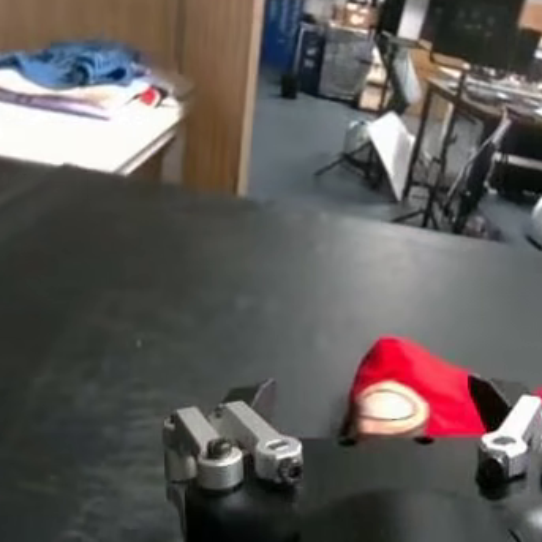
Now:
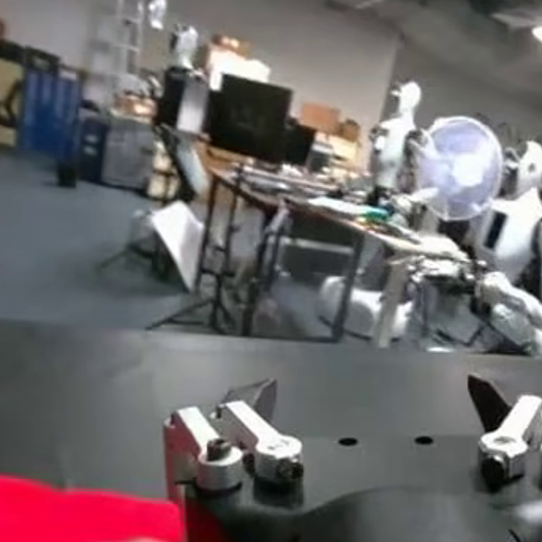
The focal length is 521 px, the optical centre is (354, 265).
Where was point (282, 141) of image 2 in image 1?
[512, 44]
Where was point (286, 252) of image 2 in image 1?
[497, 168]
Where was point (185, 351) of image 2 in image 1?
[451, 252]
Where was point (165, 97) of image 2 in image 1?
[387, 1]
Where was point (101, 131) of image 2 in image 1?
[320, 44]
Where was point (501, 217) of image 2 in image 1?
out of view
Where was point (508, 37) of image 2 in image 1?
out of view
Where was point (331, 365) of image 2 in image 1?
out of view
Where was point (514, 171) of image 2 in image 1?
out of view
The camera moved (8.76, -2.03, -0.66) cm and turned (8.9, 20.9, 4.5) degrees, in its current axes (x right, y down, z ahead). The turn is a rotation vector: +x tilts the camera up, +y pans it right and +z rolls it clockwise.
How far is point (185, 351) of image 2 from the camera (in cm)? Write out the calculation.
Same point in image 1: (451, 252)
Lens distortion: small
Corrected for the turn = (451, 252) rotated by (-8.9, -20.9, -4.5) degrees = (261, 334)
Shift in x = 261 - 185 = 76 px
Pixels from centre = 261 - 354 = -93 px
Depth = (focal length * move right - pixels from centre * move ahead) / shift = (521 * 8.76 - (-93) * (-0.66)) / 76 = (4563.96 - 61.38) / 76 = 4502.58 / 76 = 59.2 cm
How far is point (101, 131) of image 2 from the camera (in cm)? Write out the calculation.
Same point in image 1: (320, 44)
Lens distortion: small
Corrected for the turn = (320, 44) rotated by (-8.9, -20.9, -4.5) degrees = (107, 129)
Shift in x = 107 - 101 = 6 px, too small to triangulate
Estimated depth ~ 595.1 cm
